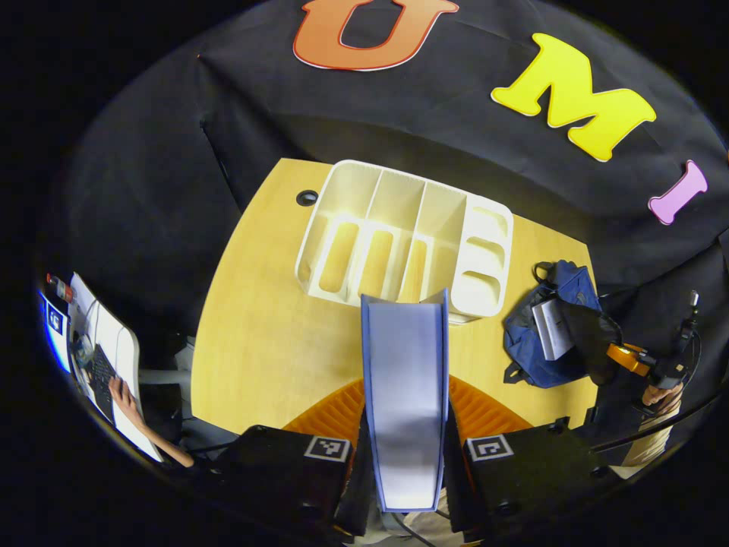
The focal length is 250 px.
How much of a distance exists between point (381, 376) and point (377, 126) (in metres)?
0.54

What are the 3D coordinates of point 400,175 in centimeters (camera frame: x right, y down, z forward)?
(5.3, -18.3, 36.4)

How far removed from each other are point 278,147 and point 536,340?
86.2 centimetres

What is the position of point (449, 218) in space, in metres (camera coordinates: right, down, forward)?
(0.160, -0.121, 0.427)

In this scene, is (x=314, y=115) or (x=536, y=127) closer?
(x=536, y=127)

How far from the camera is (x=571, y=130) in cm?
26.7

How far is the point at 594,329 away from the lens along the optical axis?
287 millimetres

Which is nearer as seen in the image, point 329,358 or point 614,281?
point 329,358

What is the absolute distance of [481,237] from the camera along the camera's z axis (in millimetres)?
361

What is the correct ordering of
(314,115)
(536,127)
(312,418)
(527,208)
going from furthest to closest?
(527,208)
(314,115)
(536,127)
(312,418)

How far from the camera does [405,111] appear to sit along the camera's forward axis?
384mm

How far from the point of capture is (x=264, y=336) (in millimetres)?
414

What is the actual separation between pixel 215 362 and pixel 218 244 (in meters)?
0.57

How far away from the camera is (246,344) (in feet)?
1.33

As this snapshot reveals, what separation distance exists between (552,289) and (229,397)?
0.78 metres

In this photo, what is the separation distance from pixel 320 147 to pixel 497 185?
0.46m

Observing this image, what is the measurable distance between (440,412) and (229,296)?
46.0cm

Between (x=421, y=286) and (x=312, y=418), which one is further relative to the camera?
(x=421, y=286)

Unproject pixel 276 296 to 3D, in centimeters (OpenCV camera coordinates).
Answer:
(-17.3, 4.9, 44.2)

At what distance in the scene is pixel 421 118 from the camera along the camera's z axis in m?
0.39

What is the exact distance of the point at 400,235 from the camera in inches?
19.81

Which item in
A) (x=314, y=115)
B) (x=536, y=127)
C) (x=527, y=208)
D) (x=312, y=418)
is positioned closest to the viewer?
(x=312, y=418)

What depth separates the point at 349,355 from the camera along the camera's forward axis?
41.3 cm
